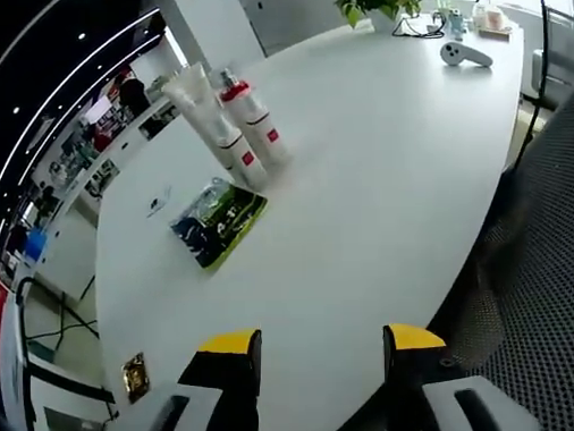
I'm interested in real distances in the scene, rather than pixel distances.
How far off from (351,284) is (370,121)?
0.839 ft

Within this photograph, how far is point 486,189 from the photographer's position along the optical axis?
18.4 centimetres

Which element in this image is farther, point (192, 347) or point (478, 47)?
point (478, 47)

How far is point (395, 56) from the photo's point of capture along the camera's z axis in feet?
1.664

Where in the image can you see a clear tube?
(202, 115)

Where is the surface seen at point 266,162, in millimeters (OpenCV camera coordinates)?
(-31, -74, 334)

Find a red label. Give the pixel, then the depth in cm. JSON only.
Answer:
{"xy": [273, 135], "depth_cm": 30.8}

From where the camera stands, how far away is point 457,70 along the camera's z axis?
13.98 inches

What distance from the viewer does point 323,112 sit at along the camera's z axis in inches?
15.89

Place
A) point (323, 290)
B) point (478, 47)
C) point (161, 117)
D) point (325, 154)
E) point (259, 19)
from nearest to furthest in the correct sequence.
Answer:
point (323, 290)
point (325, 154)
point (478, 47)
point (259, 19)
point (161, 117)

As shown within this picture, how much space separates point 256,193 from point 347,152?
134 millimetres

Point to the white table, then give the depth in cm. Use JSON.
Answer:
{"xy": [398, 159], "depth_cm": 26.0}

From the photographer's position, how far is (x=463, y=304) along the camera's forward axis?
0.140 m

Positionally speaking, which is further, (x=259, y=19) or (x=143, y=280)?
(x=259, y=19)

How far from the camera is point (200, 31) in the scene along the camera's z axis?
189.6 centimetres

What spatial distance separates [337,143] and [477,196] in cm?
20.2

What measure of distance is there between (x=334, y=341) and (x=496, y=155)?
277 mm

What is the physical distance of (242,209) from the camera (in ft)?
1.030

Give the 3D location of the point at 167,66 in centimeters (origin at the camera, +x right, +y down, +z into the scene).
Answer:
(-315.0, -370.4, 463.7)

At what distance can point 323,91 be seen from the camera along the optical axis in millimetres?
472
